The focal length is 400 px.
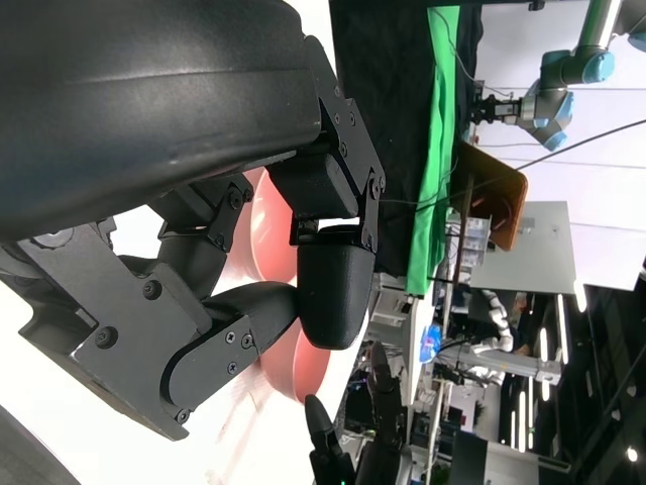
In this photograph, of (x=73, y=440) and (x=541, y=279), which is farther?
(x=541, y=279)

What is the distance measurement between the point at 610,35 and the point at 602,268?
4.626 ft

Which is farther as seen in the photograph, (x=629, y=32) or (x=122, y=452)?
(x=629, y=32)

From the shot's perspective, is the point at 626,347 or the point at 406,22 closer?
the point at 406,22

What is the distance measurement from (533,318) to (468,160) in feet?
12.102

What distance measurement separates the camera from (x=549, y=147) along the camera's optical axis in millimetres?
1521

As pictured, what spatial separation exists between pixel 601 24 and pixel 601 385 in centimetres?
398.2

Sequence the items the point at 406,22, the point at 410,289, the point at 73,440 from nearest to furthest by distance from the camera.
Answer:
the point at 73,440
the point at 406,22
the point at 410,289

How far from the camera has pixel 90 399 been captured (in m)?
0.247

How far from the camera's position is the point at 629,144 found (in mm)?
1876

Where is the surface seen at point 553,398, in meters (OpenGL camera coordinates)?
(2.377, -1.650, -4.186)

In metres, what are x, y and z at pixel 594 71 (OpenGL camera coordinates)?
(0.824, 0.531, -1.229)

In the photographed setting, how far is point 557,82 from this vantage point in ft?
4.521

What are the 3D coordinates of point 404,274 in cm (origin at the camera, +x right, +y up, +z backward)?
(22.9, -9.7, -121.3)

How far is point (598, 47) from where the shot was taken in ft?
4.011

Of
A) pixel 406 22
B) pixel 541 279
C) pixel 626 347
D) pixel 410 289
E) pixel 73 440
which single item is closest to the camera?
pixel 73 440

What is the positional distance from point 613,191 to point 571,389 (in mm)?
3026

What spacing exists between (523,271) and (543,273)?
0.067 meters

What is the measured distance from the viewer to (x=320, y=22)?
1.654 ft

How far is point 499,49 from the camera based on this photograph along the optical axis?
4.890 feet

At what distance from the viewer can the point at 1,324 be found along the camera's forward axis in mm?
194

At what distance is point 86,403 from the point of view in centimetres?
24.5

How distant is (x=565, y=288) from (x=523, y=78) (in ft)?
2.680
